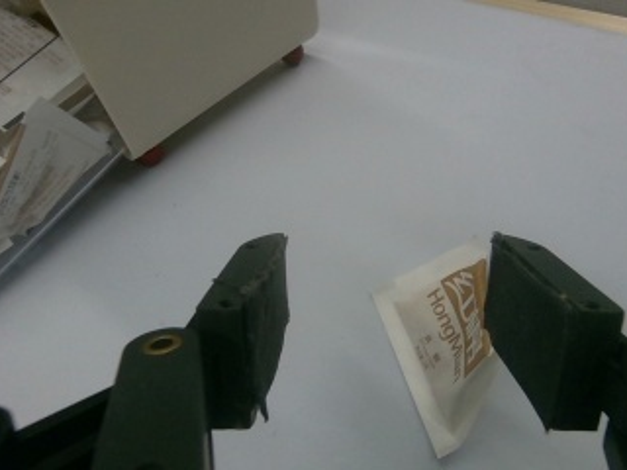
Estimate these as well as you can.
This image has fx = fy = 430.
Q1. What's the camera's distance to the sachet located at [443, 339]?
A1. 5.9 in

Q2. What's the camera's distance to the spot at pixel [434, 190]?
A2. 8.3 in

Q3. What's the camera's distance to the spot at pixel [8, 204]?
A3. 7.5 in

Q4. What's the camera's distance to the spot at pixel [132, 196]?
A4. 9.2 in

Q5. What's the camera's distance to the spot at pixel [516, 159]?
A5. 8.6 in

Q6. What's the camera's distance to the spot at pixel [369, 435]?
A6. 5.7 in

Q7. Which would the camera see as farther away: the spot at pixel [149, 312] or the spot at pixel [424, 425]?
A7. the spot at pixel [149, 312]

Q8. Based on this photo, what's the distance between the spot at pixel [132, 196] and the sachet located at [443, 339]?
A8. 6.9 in

